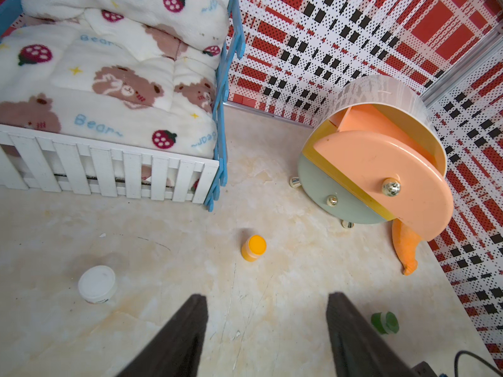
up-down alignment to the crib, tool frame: 2.0cm up.
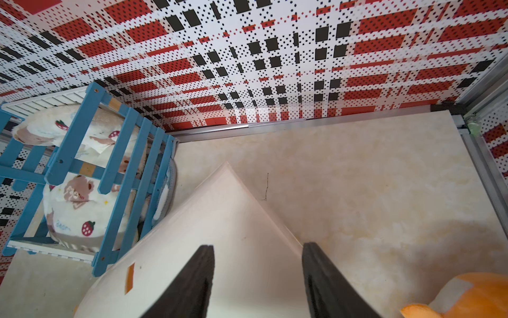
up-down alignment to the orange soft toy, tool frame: 14.3cm down.
